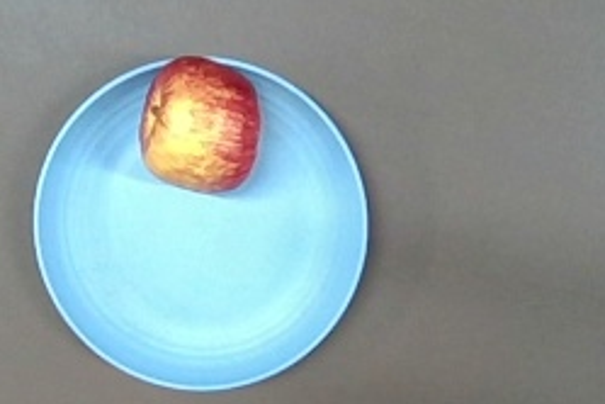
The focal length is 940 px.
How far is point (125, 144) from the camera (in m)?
0.574
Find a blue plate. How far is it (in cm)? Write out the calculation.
Location: (195, 298)
Opposite edges: (35, 225), (365, 225)
Size in pixels = 365 − 35 = 330 px
Actual size ≈ 20.2 cm
Distance from the camera = focal length × actual size / size in pixels = 940 × 20.2 / 330 = 57.5 cm
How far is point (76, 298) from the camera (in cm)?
59.1
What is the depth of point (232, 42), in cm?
56.7
